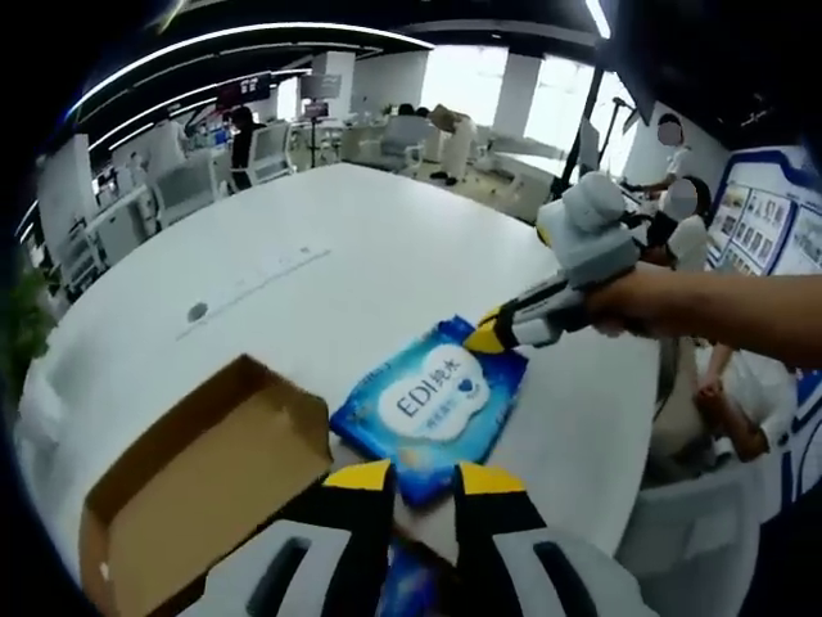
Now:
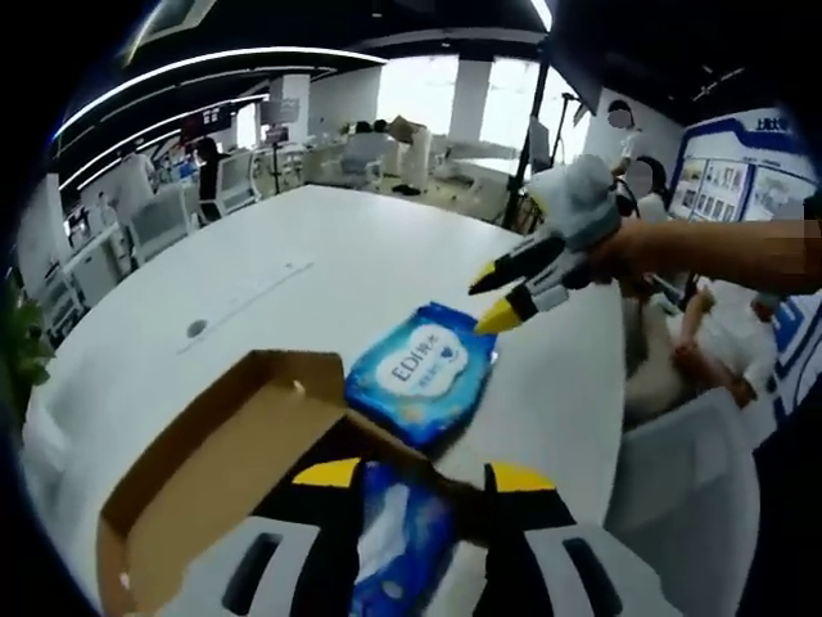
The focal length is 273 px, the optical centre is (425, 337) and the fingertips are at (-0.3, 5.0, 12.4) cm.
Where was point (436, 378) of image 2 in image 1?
[448, 417]
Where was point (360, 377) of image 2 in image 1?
[359, 404]
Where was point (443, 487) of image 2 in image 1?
[430, 557]
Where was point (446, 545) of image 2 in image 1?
[426, 611]
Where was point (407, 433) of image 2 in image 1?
[405, 483]
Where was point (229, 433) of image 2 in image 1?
[215, 442]
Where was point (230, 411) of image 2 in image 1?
[218, 417]
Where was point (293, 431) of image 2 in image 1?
[276, 465]
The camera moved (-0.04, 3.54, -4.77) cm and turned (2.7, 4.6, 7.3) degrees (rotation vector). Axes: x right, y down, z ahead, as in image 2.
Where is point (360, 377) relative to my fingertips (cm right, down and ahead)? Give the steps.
In image 1: (359, 404)
Lens distortion: small
With the camera's turn undone = (359, 404) rotated by (-2.7, -4.6, -7.3) degrees = (345, 429)
Shift in y = 429 - 377 = 52 px
Pixels from centre = 429 - 337 = 92 px
Depth = (focal length · move down - pixels from centre · move ahead) / shift = (273 · 3.54 - 92 · (-4.77)) / 52 = (966.42 - (-438.84)) / 52 = 1405.26 / 52 = 27.0 cm
Right of the camera ≈ -6.6 cm
Down from the camera ≈ 4.0 cm
From the fingertips = (right, down, depth) - fingertips = (-6.6, 4.0, 27.0) - (-0.3, 5.0, 12.4) = (-6.3, -1.0, 14.6) cm
Between the fingers? no
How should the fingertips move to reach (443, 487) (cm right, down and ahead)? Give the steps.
In image 1: (430, 557)
Lens distortion: too large to triangulate
Depth ≈ 16.6 cm
Right of the camera ≈ 1.3 cm
Down from the camera ≈ 10.2 cm
From the fingertips = (right, down, depth) - fingertips = (1.3, 10.2, 16.6) - (-0.3, 5.0, 12.4) = (1.6, 5.2, 4.2) cm
Between the fingers? no
